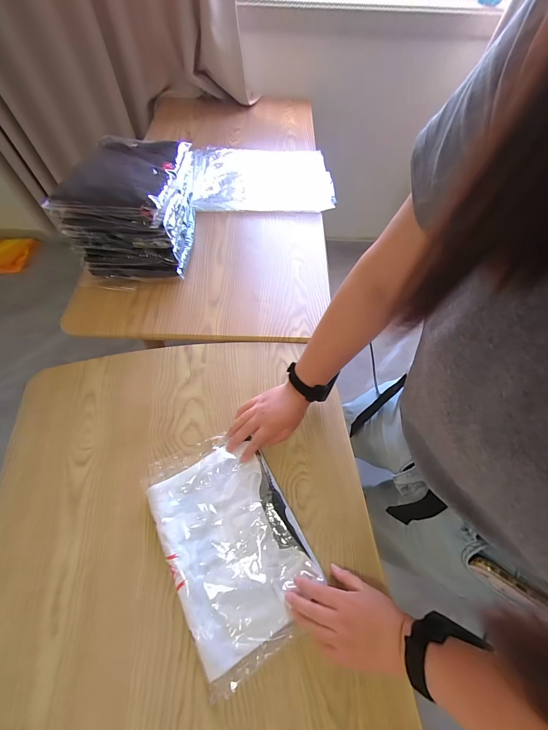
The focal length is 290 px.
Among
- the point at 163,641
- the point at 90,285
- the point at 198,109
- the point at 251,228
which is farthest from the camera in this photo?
the point at 198,109

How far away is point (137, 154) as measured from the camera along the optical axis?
589mm

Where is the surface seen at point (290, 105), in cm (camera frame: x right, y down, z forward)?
(6.6, -106.4, 117.4)

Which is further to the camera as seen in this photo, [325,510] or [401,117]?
[401,117]

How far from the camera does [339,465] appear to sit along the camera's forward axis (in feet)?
1.67

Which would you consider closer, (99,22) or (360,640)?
(360,640)

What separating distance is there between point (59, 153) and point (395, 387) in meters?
1.78

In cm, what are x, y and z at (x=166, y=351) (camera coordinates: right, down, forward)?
(-22.3, -2.8, 59.4)

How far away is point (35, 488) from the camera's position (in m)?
0.48

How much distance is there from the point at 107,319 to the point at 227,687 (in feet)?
2.10

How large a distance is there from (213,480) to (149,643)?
210 millimetres

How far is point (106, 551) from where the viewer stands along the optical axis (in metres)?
0.42

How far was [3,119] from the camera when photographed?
1.15m

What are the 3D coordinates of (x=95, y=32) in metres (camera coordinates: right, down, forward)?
(-0.571, -1.067, 0.919)

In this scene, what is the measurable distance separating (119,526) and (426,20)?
1.86 metres

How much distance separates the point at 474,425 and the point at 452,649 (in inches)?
10.89

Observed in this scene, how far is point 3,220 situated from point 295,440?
7.248 ft

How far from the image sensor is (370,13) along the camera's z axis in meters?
1.07

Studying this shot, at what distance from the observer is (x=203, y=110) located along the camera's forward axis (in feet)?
3.79

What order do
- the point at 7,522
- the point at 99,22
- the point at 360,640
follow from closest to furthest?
the point at 360,640 → the point at 7,522 → the point at 99,22

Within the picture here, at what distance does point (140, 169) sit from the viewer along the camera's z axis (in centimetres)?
55.5

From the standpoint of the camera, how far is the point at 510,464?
0.18 meters
